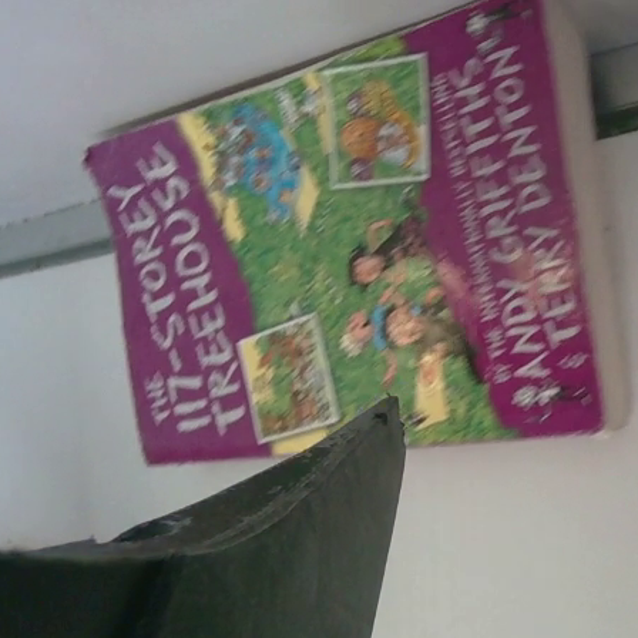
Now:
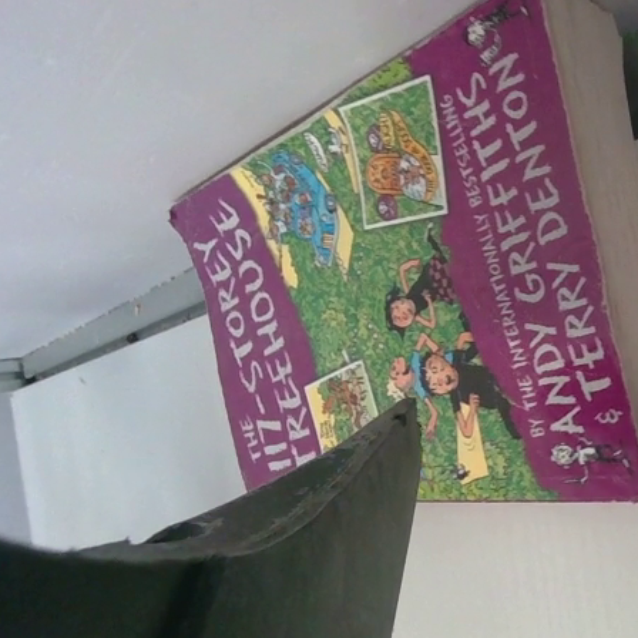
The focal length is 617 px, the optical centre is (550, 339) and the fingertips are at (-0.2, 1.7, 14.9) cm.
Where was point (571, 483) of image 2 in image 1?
[531, 422]
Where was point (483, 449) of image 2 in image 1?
[443, 395]
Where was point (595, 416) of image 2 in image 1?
[560, 361]
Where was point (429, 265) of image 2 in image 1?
[402, 225]
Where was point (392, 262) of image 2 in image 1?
[360, 221]
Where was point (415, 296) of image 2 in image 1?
[383, 254]
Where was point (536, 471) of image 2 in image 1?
[497, 412]
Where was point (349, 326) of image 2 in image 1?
[302, 281]
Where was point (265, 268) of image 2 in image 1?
[202, 220]
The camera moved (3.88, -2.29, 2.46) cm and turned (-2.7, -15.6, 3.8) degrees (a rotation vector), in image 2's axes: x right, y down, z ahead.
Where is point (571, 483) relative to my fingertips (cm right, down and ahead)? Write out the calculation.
In image 1: (531, 422)
Lens distortion: small
Corrected for the turn = (531, 422) rotated by (2.7, 15.6, -3.8) degrees = (706, 390)
Disparity in x = 706 - 571 = 135 px
Pixels from centre = 706 - 550 = 156 px
Depth = (focal length * move right - pixels from centre * move ahead) / disparity = (617 * 3.88 - 156 * 2.46) / 135 = (2393.96 - 383.76) / 135 = 2010.2 / 135 = 14.9 cm
Right of the camera = (x - centre x) * depth / focal length = (571 - 550) * 14.9 / 617 = 0.5 cm
Down from the camera = (y - centre y) * depth / focal length = (483 - 339) * 14.9 / 617 = 3.5 cm
From the fingertips = (right, down, depth) - fingertips = (0.5, 3.5, 14.9) - (-0.2, 1.7, 14.9) = (0.7, 1.8, 0.0) cm
Between the fingers? maybe
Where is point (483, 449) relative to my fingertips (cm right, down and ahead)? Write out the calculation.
In image 1: (443, 395)
Lens distortion: small
Corrected for the turn = (443, 395) rotated by (2.7, 15.6, -3.8) degrees = (615, 367)
Disparity in x = 615 - 483 = 132 px
Pixels from centre = 615 - 550 = 65 px
Depth = (focal length * move right - pixels from centre * move ahead) / disparity = (617 * 3.88 - 65 * 2.46) / 132 = (2393.96 - 159.9) / 132 = 2234.06 / 132 = 16.9 cm
Right of the camera = (x - centre x) * depth / focal length = (483 - 550) * 16.9 / 617 = -1.8 cm
Down from the camera = (y - centre y) * depth / focal length = (449 - 339) * 16.9 / 617 = 3.0 cm
From the fingertips = (right, down, depth) - fingertips = (-1.8, 3.0, 16.9) - (-0.2, 1.7, 14.9) = (-1.6, 1.3, 2.0) cm
Between the fingers? no
